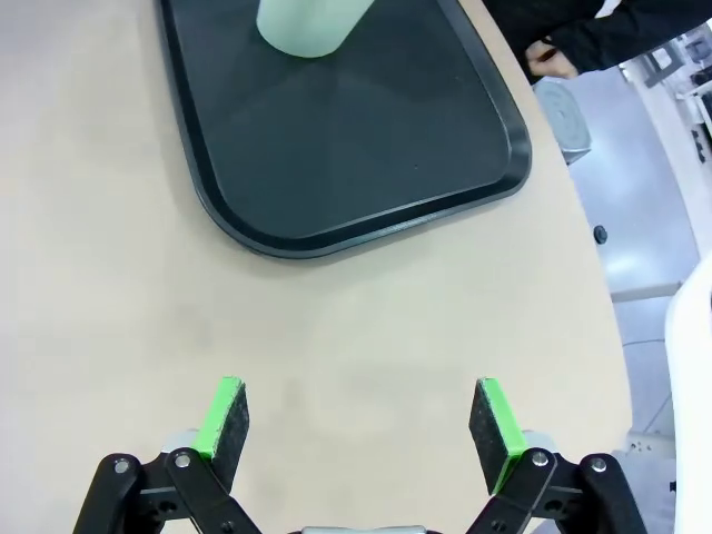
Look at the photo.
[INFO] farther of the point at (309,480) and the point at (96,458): the point at (309,480)
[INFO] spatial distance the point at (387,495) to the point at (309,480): 2.1 inches
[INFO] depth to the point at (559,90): 39.0 inches
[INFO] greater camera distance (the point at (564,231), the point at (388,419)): the point at (564,231)
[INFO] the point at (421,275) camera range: 10.3 inches
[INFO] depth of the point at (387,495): 9.3 inches
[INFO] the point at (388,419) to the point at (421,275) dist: 3.8 inches
